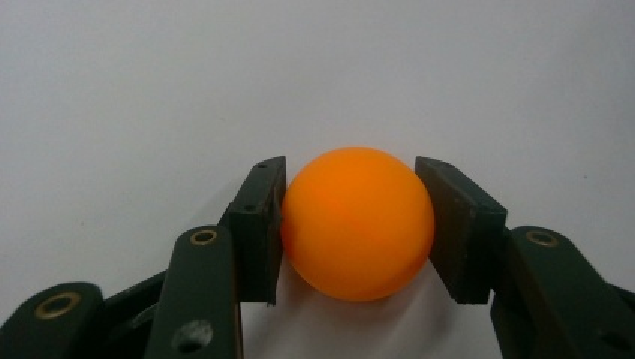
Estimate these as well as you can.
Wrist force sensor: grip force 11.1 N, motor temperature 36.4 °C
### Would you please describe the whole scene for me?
A dark two-fingered gripper reaches in from the bottom of the photo, with a smooth orange ball between its fingertips. Behind it is a plain, pale grey surface with soft shadows and nothing else of note.

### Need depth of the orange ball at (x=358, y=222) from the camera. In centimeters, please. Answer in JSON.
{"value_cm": 6.6}

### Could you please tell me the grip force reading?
It is 11.1 N.

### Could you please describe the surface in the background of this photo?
It is a plain, smooth surface in a pale grey or off-white colour.

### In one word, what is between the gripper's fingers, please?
Ball

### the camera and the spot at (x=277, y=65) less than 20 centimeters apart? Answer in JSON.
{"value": true}

